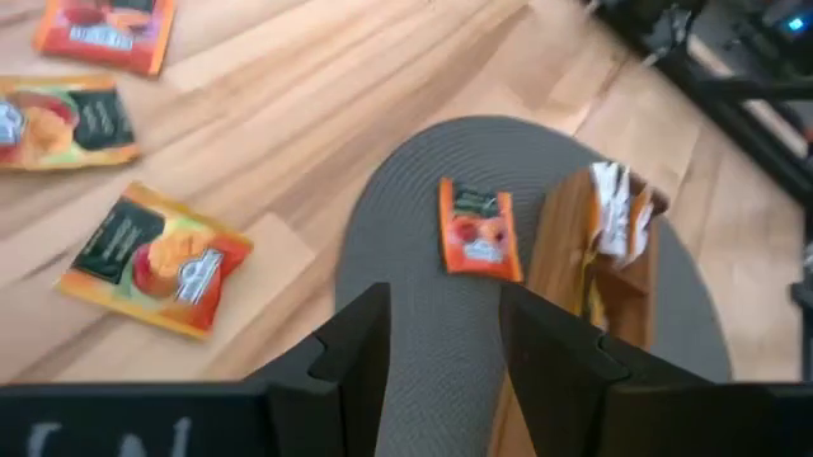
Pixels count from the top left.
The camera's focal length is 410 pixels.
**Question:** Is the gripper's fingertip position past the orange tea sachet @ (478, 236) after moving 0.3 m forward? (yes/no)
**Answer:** yes

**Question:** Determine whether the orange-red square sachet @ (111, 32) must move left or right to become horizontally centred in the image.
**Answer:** right

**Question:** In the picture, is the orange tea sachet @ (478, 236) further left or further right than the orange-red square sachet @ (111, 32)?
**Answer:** right

